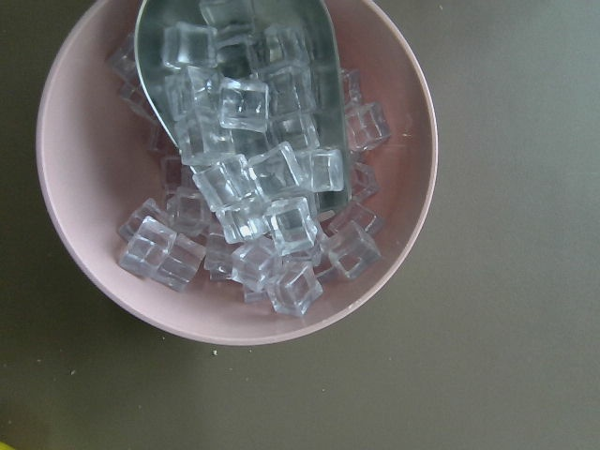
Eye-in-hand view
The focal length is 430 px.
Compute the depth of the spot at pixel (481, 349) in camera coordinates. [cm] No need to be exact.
33

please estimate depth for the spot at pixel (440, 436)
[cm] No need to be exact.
33

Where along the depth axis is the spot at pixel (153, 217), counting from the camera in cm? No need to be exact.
26

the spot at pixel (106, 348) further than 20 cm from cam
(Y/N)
Y

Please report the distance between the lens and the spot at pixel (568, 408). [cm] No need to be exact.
34

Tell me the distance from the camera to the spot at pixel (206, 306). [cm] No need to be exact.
25

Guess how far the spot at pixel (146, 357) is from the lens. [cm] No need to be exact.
31

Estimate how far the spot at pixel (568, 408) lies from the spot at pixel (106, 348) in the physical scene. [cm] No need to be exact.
35

